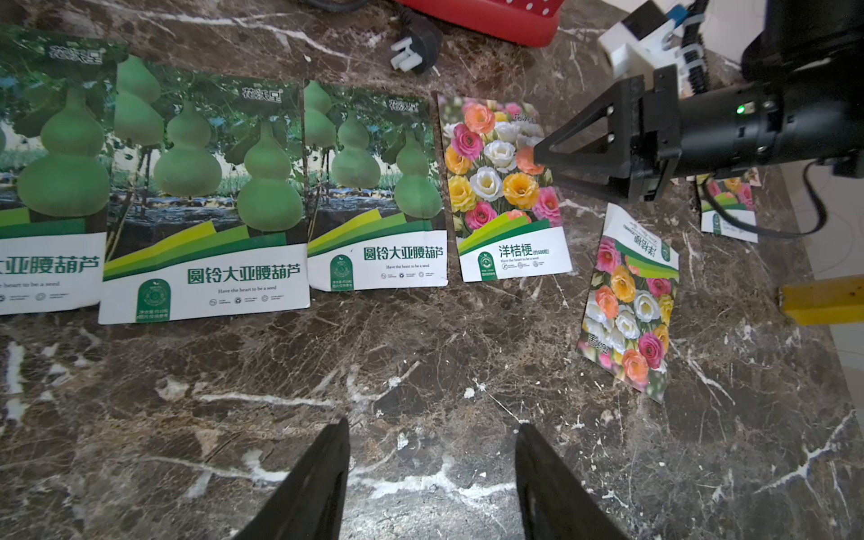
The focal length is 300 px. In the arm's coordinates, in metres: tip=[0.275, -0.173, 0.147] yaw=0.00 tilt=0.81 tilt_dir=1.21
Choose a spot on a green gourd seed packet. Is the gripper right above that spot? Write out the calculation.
Green gourd seed packet: at (70, 68)
Where the gripper would land: (363, 396)
Gap right in the image ≈ -0.204 m
Gap up in the image ≈ 0.197 m
Image right, in the arm's axes = (cos(yaw), sin(yaw)) = (cos(0.00), sin(0.00)) = (1.000, 0.000)
Image up, in the arm's axes = (-sin(yaw), cos(yaw)) = (0.000, 1.000)
Move = gap right × image right + gap up × image up = -0.204 × (1.000, 0.000) + 0.197 × (0.000, 1.000) = (-0.204, 0.197) m
New position = tip + move = (0.275, -0.173) + (-0.204, 0.197) = (0.071, 0.024) m
Distance to move = √((-0.204)² + 0.197²) = 0.284 m
Lined up (within 0.02 m)? 0.284 ≥ 0.02, so no
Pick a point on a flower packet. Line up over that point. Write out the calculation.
Flower packet: at (634, 280)
Where the gripper would land: (363, 396)
Gap right in the image ≈ 0.290 m
Gap up in the image ≈ 0.102 m
Image right, in the arm's axes = (cos(yaw), sin(yaw)) = (cos(0.00), sin(0.00)) = (1.000, 0.000)
Image up, in the arm's axes = (-sin(yaw), cos(yaw)) = (0.000, 1.000)
Move = gap right × image right + gap up × image up = 0.290 × (1.000, 0.000) + 0.102 × (0.000, 1.000) = (0.290, 0.102) m
New position = tip + move = (0.275, -0.173) + (0.290, 0.102) = (0.565, -0.071) m
Distance to move = √(0.290² + 0.102²) = 0.307 m
Lined up to begin with (within 0.02 m)? 0.307 ≥ 0.02, so no
